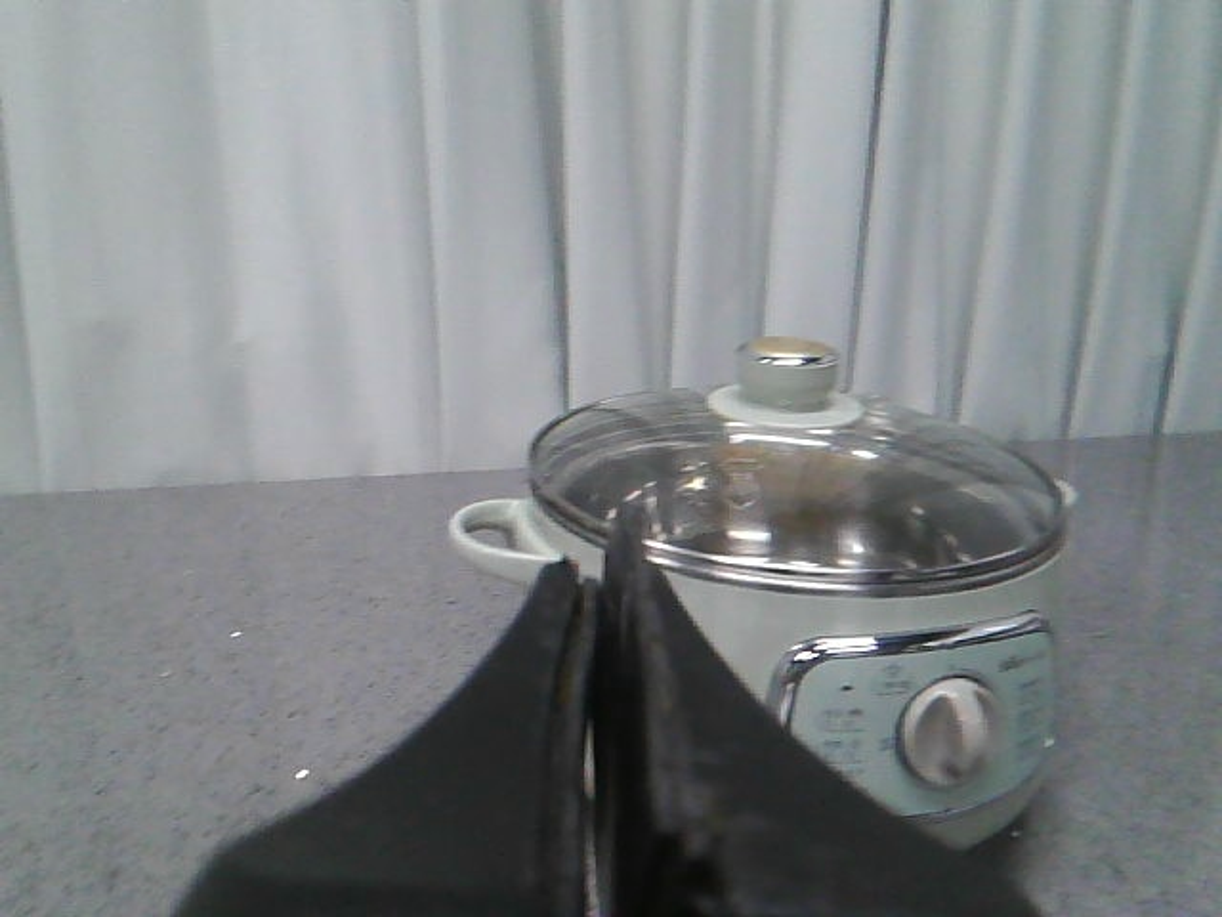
### Using clock directions with 12 straight ahead, is the pot at 842,629 nearer 3 o'clock or 9 o'clock for someone in front of the camera facing it?
9 o'clock

### Swinging the camera left or right would put the pot at 842,629 farther from the centre of view. Which is it?
left

